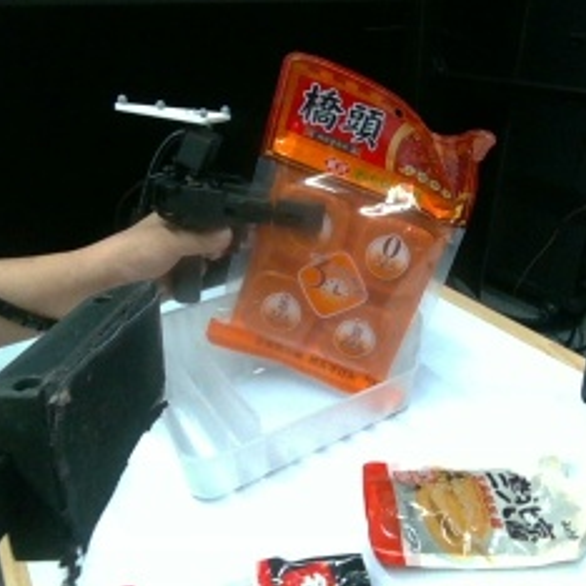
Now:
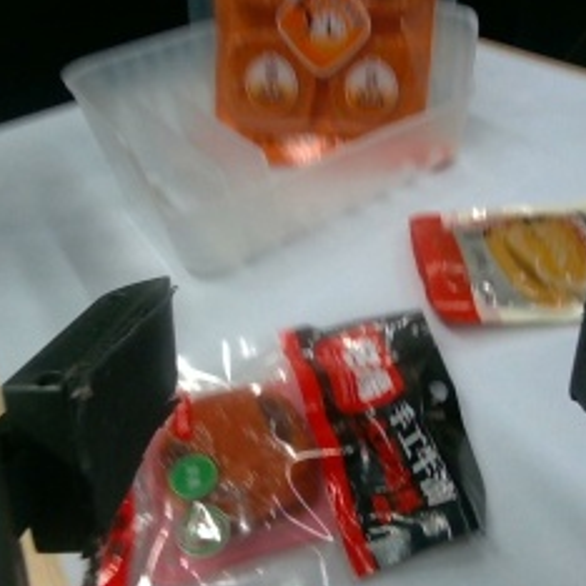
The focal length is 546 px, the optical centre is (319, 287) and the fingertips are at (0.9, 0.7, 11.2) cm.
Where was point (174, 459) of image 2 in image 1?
out of view
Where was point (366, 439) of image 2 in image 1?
out of view
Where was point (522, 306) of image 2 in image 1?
[437, 554]
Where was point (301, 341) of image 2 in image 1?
[272, 573]
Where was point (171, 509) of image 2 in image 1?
out of view
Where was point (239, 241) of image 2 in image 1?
[234, 476]
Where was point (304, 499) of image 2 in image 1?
out of view
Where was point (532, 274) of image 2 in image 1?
[446, 526]
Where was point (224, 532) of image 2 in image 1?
out of view
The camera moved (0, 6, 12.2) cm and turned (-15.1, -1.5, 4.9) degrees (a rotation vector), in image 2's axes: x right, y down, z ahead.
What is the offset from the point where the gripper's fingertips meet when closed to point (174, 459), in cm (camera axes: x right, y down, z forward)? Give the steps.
Same point in image 1: out of view, so can't triangulate
Estimated depth ≈ 20.6 cm
Right of the camera = (x - centre x) · depth / focal length = (174 - 319) · 20.6 / 546 = -5.5 cm
Down from the camera = (y - centre y) · depth / focal length = (459 - 287) · 20.6 / 546 = 6.5 cm
Offset = (right, down, depth) - fingertips = (-5.5, 6.5, 20.6) - (0.9, 0.7, 11.2) = (-6.4, 5.8, 9.4) cm
Is that point where the fingertips would close? no
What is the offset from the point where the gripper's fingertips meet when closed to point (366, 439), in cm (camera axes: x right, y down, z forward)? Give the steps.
Same point in image 1: out of view, so can't triangulate
Estimated depth ≈ 21.8 cm
Right of the camera = (x - centre x) · depth / focal length = (366 - 319) · 21.8 / 546 = 1.9 cm
Down from the camera = (y - centre y) · depth / focal length = (439 - 287) · 21.8 / 546 = 6.1 cm
Offset = (right, down, depth) - fingertips = (1.9, 6.1, 21.8) - (0.9, 0.7, 11.2) = (1.0, 5.4, 10.6) cm
Is that point where the fingertips would close? no
